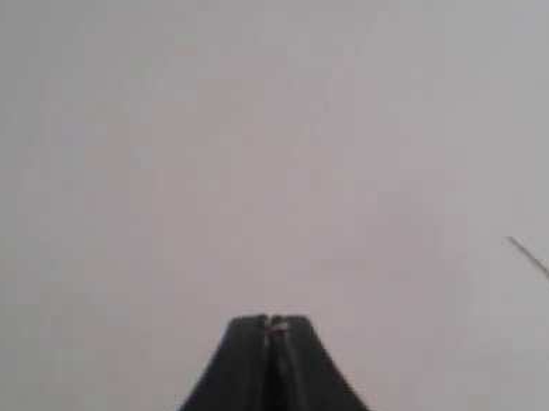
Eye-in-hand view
How far is the point at (x=106, y=255) from me, looking through this camera? Spell it out. six hundred forty-three millimetres
Tell me the distance from the viewpoint to the point at (x=348, y=21). Spell it out. six hundred thirty-four millimetres
How far away from the viewer does the point at (x=490, y=155) sit? Spell it out. six hundred ninety-seven millimetres
From the point at (x=65, y=0), how far is the point at (x=348, y=21)? Spell it out. two hundred fifty millimetres
